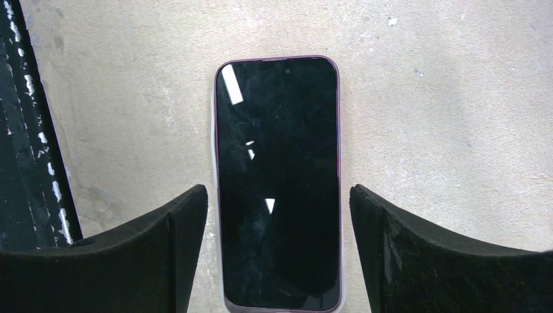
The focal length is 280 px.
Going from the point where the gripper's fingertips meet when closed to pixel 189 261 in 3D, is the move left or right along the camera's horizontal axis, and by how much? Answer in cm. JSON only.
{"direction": "left", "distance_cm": 3.8}

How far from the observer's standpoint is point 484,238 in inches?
6.95

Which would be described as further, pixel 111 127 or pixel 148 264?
pixel 111 127

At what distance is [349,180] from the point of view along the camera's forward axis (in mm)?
179

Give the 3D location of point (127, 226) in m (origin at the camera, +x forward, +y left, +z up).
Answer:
(0.091, 0.050, -0.021)

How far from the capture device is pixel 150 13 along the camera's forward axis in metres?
0.182

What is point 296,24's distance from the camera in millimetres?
180

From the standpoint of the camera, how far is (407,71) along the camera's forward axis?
0.178 m

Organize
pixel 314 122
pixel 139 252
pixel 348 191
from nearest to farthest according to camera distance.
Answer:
pixel 139 252
pixel 314 122
pixel 348 191

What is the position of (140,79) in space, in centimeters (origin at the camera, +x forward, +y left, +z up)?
(18.2, 9.2, 5.3)

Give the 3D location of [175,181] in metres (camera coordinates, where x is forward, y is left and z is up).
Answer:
(0.181, 0.068, -0.013)

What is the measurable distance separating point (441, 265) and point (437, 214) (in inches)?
5.05

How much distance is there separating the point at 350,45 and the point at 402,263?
14.0 cm

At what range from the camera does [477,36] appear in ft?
0.582

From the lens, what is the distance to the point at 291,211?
16.1cm

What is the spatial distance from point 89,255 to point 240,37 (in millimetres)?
158

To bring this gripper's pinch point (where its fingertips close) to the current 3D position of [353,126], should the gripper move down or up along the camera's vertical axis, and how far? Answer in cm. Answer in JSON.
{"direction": "up", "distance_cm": 3.7}

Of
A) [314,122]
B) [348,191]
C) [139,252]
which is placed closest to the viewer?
[139,252]

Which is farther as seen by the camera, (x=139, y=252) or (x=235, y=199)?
(x=235, y=199)

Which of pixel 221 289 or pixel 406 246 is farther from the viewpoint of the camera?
pixel 221 289

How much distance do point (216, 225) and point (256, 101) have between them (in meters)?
0.083

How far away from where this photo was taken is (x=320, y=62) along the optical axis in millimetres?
155

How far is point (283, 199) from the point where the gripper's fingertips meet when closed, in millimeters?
14

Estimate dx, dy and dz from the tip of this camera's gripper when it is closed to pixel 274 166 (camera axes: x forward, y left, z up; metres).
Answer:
(0.011, 0.002, 0.012)

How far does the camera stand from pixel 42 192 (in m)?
0.180

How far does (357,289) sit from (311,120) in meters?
0.110

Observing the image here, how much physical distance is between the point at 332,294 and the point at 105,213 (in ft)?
0.498
